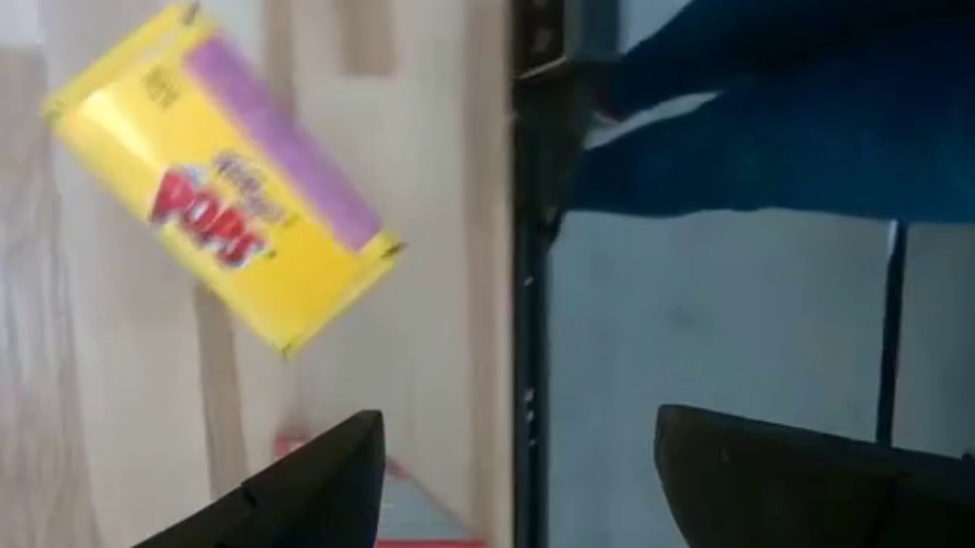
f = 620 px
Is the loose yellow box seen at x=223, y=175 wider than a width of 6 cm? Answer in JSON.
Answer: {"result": false}
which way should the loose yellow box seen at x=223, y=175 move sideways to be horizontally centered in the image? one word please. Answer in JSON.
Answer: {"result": "right"}
